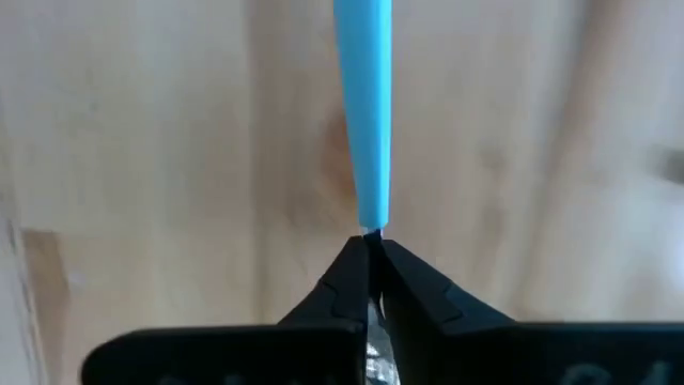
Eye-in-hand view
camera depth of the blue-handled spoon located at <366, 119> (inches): 3.4
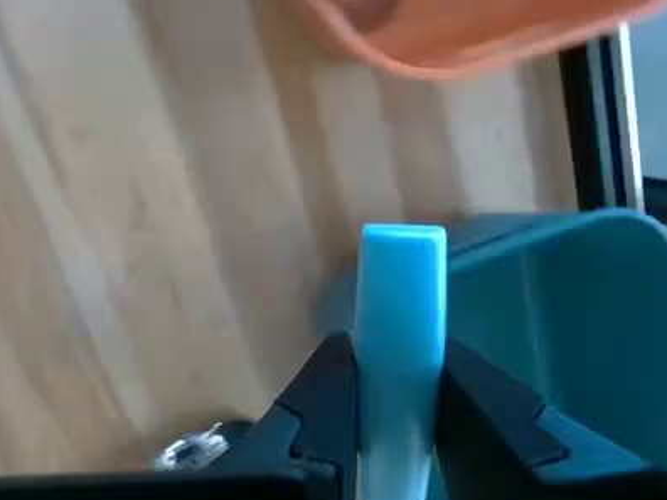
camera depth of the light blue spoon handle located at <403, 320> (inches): 3.4
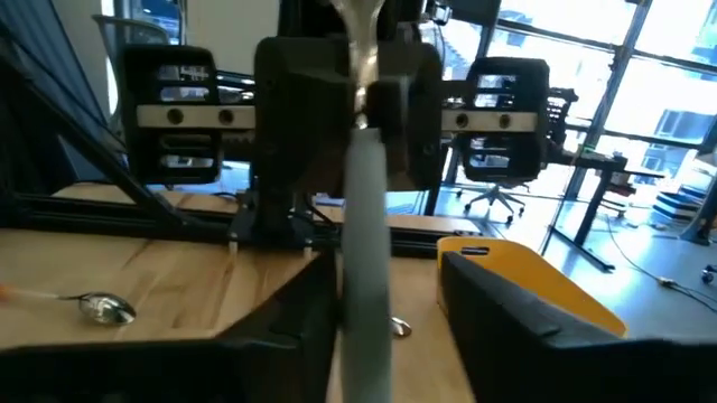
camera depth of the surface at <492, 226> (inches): 123.9
